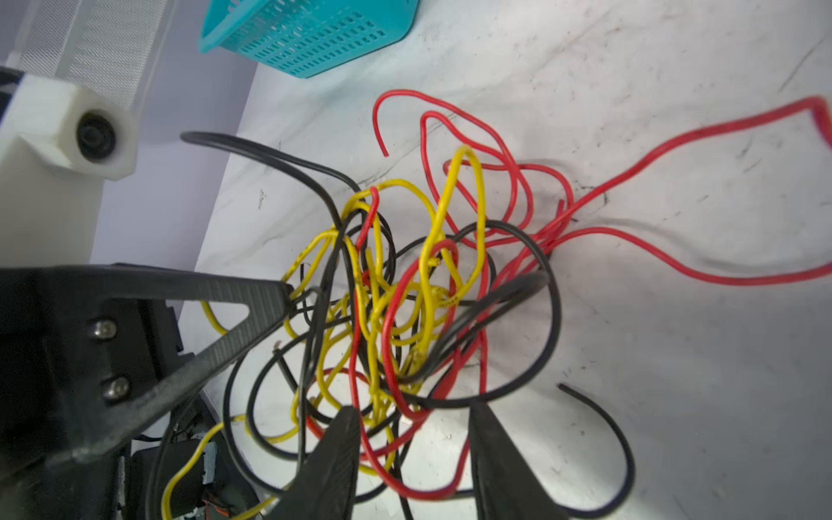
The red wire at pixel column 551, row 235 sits 149mm from the camera.
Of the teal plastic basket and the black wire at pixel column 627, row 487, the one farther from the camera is the teal plastic basket.
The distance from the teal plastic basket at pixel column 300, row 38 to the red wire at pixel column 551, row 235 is 283mm.
